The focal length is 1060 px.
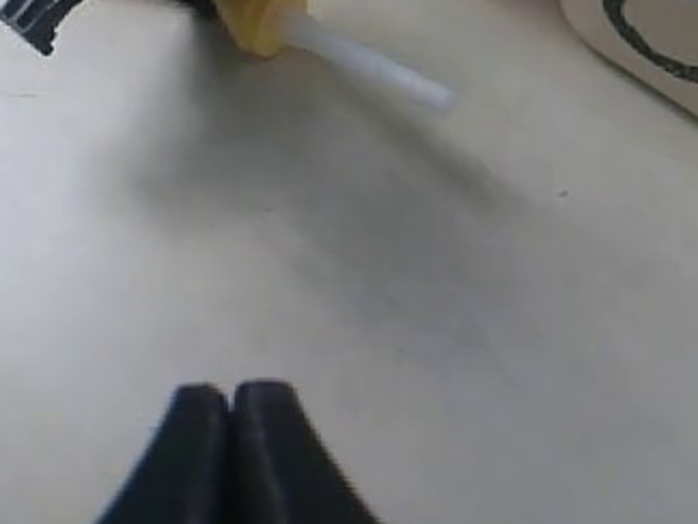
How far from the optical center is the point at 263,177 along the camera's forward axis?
0.474 m

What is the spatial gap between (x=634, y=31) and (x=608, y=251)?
0.097 m

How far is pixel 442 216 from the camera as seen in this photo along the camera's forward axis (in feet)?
1.534

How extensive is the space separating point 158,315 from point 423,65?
0.571 feet

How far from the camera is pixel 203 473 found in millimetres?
95

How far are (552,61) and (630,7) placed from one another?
0.052 m

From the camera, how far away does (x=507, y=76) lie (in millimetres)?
501

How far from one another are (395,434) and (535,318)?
7.6 cm

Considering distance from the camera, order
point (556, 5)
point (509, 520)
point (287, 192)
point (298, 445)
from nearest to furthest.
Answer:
point (298, 445) < point (509, 520) < point (287, 192) < point (556, 5)

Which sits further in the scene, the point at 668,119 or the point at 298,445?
the point at 668,119

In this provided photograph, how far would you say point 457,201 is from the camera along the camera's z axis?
1.545 ft

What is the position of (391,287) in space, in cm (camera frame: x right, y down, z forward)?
(1.7, 1.1, 45.1)

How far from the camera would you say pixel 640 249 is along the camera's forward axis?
0.461 m

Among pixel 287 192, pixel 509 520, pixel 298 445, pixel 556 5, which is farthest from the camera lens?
pixel 556 5

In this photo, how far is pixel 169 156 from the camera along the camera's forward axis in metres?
0.479

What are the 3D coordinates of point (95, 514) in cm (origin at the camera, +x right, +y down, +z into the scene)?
(-9.7, 9.6, 40.7)

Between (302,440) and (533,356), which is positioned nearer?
(302,440)

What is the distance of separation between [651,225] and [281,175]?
6.24 inches

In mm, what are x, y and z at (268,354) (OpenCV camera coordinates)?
(-33, 38, 437)

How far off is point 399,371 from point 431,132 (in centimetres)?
11.6

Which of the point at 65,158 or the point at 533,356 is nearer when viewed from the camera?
the point at 533,356

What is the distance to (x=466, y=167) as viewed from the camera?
1.571 feet

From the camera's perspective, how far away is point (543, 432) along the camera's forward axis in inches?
16.74
